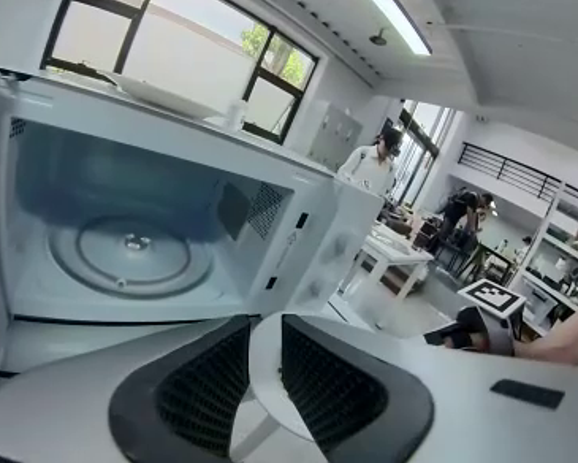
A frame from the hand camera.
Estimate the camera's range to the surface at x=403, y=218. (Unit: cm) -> 487.2 cm
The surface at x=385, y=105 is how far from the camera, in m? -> 4.269 m
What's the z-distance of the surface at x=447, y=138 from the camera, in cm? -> 566.0 cm
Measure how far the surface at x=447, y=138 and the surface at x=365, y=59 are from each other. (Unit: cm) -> 387.1 cm
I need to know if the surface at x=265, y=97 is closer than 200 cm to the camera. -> No
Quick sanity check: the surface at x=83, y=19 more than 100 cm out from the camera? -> Yes
